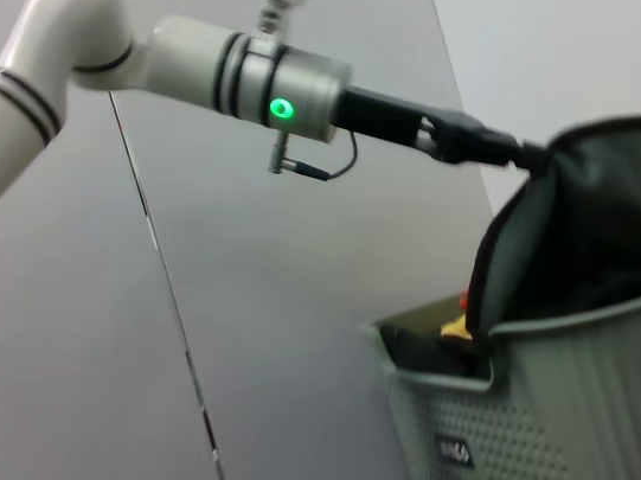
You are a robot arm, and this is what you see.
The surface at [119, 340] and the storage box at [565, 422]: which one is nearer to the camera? Pretty sure it's the storage box at [565, 422].
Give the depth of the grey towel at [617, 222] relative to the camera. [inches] 17.7 inches.
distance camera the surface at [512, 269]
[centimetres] Estimated at 44.5 centimetres.
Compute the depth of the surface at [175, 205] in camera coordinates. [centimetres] The depth is 75.8 centimetres.
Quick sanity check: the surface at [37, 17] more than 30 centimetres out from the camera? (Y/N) Y
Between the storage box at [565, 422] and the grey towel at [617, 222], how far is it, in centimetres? approx 13.5 centimetres
